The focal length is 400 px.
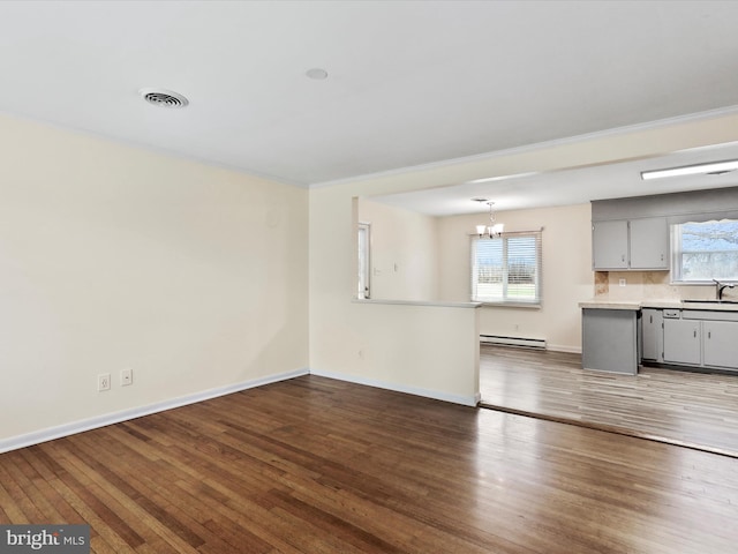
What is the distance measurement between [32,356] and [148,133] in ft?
6.48

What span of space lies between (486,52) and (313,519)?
2670mm

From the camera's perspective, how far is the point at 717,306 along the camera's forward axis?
5230 millimetres

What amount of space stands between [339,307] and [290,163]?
1859 millimetres

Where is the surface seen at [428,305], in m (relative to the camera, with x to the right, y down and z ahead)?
(0.66, 0.31, 4.41)

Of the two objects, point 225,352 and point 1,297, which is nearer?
point 1,297

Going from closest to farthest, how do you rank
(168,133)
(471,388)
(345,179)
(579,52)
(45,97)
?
(579,52)
(45,97)
(168,133)
(471,388)
(345,179)

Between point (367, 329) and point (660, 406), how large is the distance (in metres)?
3.10

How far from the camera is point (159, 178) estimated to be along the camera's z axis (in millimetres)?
3795

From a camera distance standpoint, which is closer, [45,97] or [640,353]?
[45,97]

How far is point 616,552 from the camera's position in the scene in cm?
186

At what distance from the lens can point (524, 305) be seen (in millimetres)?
7102

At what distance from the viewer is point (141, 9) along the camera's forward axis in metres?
1.82

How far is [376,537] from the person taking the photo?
1972mm

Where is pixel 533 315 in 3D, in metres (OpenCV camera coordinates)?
(2.90, 0.68, 7.05)

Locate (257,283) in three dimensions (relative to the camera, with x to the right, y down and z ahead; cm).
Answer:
(-130, 7, 469)

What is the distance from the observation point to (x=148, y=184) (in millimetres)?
3707

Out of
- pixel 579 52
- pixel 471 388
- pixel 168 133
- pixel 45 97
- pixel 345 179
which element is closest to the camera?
pixel 579 52

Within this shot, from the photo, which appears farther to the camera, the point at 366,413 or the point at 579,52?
the point at 366,413

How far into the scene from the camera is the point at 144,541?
1938mm

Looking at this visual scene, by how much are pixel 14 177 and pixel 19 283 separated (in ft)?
2.59

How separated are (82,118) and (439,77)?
8.84 ft

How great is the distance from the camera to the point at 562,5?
1.80 metres
